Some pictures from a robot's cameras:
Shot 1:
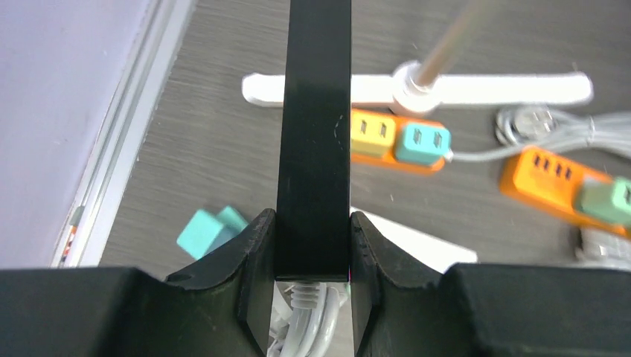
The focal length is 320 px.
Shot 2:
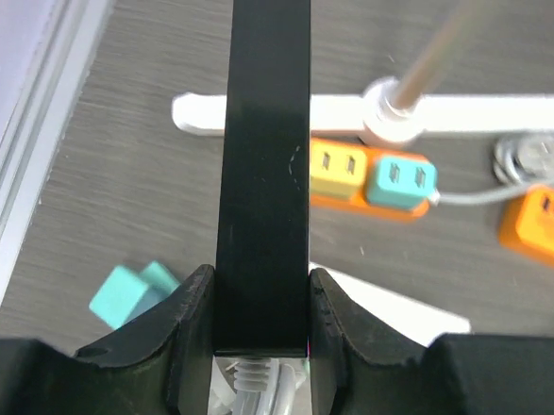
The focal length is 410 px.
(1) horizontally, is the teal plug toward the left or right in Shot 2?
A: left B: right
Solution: B: right
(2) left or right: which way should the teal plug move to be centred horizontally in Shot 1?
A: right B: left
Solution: B: left
